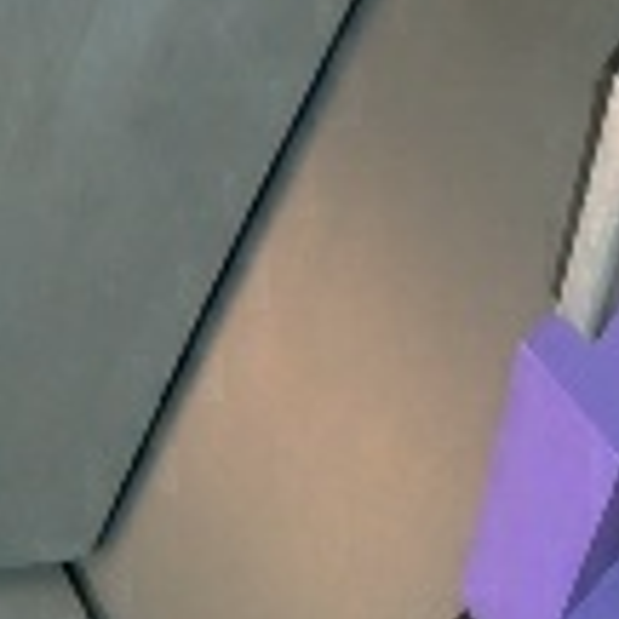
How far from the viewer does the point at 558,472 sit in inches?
8.05

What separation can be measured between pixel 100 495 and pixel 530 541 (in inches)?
9.08

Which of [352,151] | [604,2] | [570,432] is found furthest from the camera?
[352,151]

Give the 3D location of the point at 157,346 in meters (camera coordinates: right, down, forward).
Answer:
(-0.063, 0.011, 0.379)

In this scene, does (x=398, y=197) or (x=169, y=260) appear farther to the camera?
(x=169, y=260)

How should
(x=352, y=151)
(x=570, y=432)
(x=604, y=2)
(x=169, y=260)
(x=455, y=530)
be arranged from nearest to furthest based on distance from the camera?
(x=570, y=432) < (x=604, y=2) < (x=455, y=530) < (x=352, y=151) < (x=169, y=260)

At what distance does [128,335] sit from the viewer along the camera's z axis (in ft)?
1.241

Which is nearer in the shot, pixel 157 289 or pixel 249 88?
pixel 249 88

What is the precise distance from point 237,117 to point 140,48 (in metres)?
0.042

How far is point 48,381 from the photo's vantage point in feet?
1.266

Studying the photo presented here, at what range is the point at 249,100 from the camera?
0.345 m

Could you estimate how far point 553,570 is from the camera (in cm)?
22.3

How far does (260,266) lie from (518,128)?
0.385 ft

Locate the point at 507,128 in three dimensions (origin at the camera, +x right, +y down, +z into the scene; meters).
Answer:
(0.068, -0.046, 0.302)

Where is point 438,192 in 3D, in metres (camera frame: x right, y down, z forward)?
(0.046, -0.032, 0.318)

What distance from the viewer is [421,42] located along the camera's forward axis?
12.70 inches

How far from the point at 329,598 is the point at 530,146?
0.147 meters

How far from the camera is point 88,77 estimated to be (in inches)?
13.57

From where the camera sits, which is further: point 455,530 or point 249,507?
point 249,507

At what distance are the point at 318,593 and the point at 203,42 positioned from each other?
0.536 ft

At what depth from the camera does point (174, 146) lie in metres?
0.352

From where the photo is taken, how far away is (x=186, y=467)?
15.31 inches

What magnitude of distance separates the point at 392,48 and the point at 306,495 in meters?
0.133
